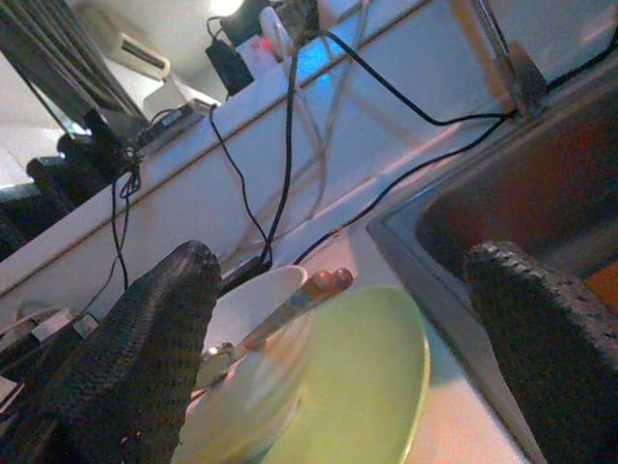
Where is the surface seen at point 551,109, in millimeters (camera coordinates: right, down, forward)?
(298, -153, 476)

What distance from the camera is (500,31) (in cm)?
47.3

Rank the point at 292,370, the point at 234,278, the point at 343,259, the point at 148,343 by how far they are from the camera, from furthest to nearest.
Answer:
the point at 234,278, the point at 343,259, the point at 292,370, the point at 148,343

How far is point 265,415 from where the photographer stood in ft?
0.681

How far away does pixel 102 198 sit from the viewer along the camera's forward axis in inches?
21.89

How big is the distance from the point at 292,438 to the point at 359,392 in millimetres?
46

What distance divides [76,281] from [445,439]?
594 mm

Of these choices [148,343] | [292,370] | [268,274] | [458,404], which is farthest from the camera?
[268,274]

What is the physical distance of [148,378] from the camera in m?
0.066

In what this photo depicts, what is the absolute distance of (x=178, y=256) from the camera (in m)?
0.088

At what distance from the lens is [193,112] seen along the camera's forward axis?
19.12 inches

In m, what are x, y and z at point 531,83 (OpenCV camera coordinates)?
(0.260, -0.177, 0.454)

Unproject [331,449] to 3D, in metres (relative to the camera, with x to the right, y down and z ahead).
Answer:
(0.010, 0.108, 0.195)

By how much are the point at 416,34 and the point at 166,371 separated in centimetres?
54.0

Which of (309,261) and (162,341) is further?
(309,261)

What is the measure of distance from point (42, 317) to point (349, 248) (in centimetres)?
48.8

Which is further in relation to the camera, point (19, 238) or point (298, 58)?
point (19, 238)

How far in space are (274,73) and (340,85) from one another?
87 millimetres

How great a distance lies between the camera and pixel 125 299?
0.245 feet

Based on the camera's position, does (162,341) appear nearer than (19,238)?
Yes

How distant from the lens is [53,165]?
0.604 metres

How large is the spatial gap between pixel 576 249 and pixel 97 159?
67.9 cm

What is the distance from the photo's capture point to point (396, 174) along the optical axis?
55.2cm
